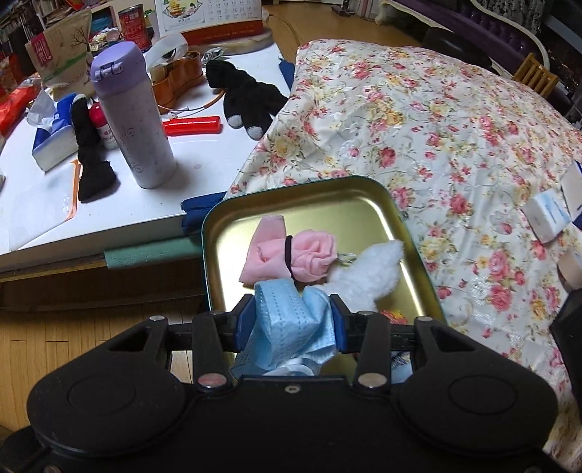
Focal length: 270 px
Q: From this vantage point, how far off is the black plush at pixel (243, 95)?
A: about 37.6 cm
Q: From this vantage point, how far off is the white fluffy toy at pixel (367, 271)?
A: about 21.6 cm
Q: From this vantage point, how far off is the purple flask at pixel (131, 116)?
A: about 21.6 cm
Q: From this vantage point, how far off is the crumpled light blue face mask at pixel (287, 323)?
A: about 11.8 cm
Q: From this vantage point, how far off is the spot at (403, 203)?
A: about 27.1 cm
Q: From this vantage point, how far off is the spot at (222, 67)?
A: about 38.4 cm
